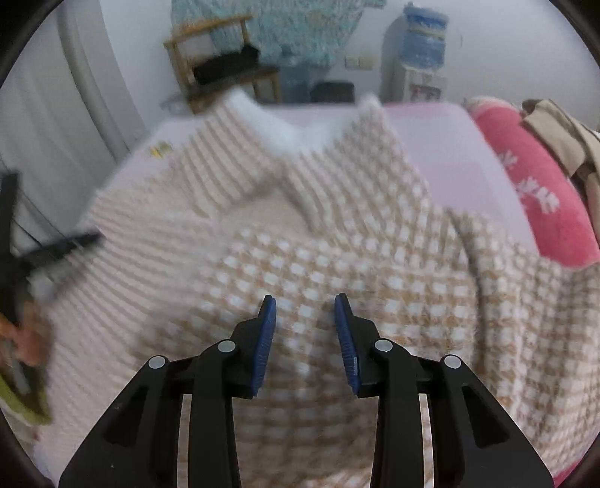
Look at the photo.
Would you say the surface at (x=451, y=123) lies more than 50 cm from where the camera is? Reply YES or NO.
NO
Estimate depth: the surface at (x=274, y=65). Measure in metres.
about 0.699 m
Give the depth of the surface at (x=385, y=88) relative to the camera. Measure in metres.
about 1.127 m
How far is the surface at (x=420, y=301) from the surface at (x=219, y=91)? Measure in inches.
about 35.9 in
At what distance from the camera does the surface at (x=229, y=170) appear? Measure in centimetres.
about 18.1 cm
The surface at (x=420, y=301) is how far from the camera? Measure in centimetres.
about 11.1 cm
